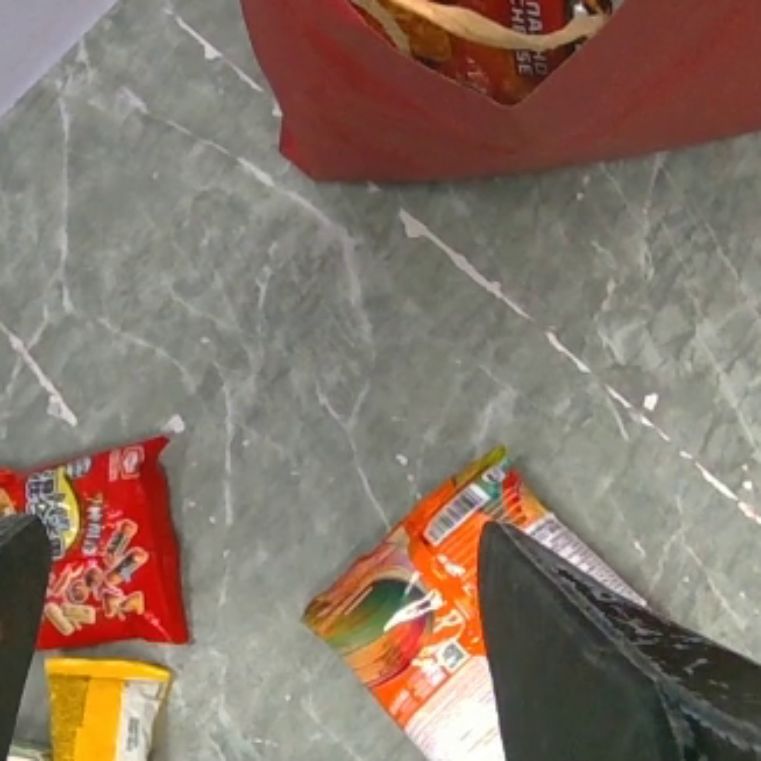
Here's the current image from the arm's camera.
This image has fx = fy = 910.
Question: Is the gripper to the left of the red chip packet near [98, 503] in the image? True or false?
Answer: False.

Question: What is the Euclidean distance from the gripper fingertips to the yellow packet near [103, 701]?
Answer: 36.6 cm.

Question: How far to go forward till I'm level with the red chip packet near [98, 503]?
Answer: 20.7 cm.

